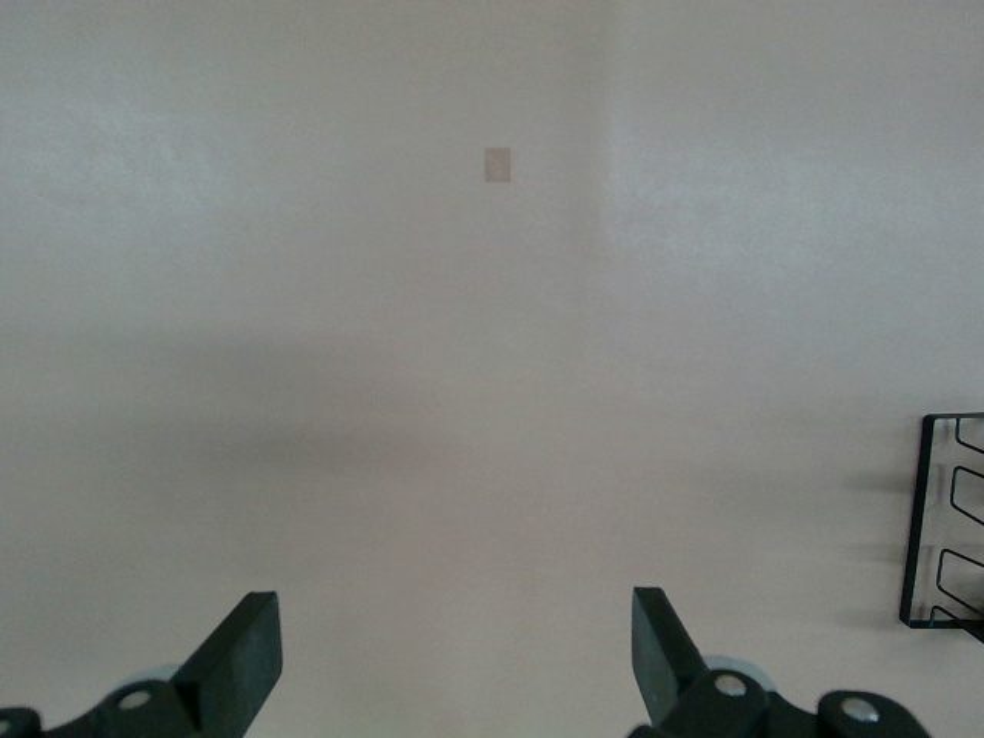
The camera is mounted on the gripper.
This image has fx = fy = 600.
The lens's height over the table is 562 millimeters.
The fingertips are 411 millimeters off the table.
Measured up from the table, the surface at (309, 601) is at 0 millimeters.
